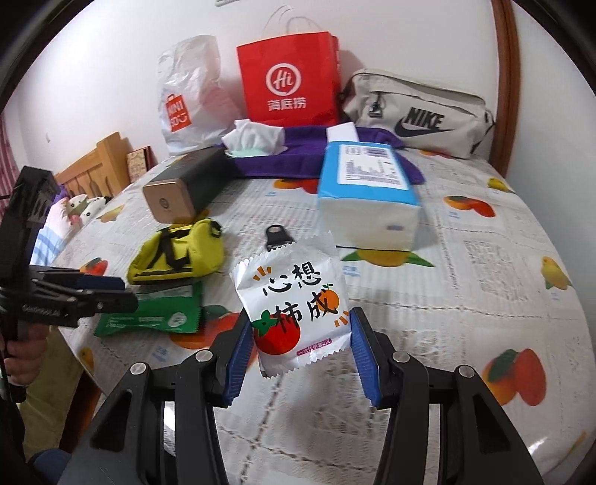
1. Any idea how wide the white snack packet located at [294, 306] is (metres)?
Around 0.050 metres
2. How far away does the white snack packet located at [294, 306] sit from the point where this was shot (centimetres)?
Around 10.8 centimetres
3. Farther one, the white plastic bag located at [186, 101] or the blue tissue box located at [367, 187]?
The white plastic bag
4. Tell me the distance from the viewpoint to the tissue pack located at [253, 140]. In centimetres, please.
Around 38.0 centimetres
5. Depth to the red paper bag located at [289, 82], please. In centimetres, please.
Around 42.2 centimetres
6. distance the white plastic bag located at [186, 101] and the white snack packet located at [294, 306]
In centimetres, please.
Around 57.3 centimetres
